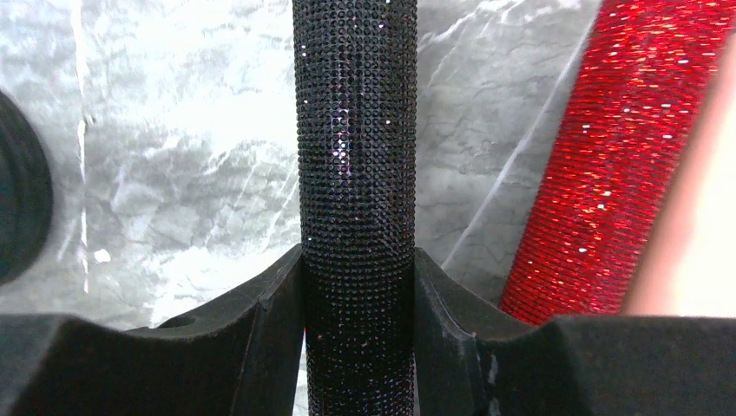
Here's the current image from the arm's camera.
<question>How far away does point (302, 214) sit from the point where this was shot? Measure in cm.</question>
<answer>Around 12.3 cm.</answer>
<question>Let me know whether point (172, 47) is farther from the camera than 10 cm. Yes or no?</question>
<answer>Yes</answer>
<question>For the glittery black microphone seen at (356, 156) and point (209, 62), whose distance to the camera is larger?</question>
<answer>Point (209, 62) is deeper.</answer>
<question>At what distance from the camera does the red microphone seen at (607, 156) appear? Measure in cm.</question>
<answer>About 12.1 cm.</answer>
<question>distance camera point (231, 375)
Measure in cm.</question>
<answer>Estimated at 6.9 cm.</answer>
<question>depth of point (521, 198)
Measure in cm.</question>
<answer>The camera is 16.1 cm from point (521, 198).</answer>
